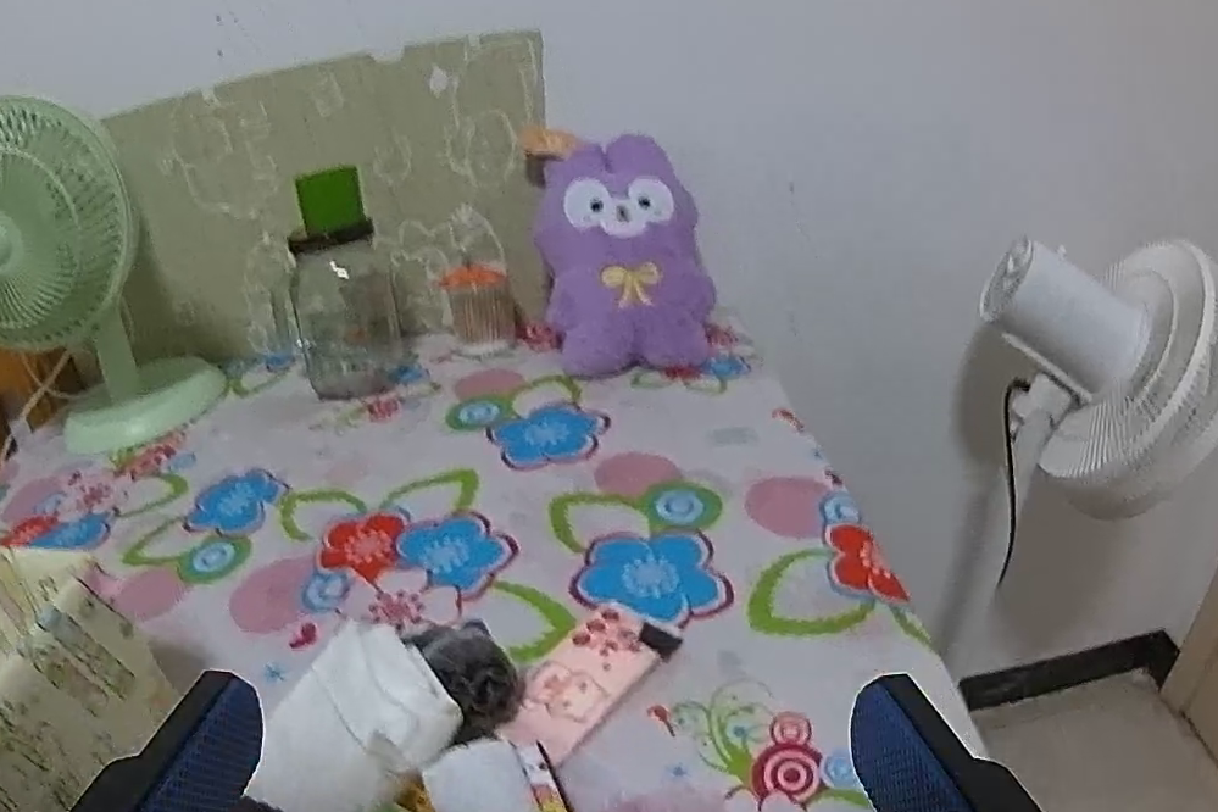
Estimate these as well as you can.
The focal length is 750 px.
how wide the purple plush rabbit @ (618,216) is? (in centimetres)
12.2

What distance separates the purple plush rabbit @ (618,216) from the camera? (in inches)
22.8

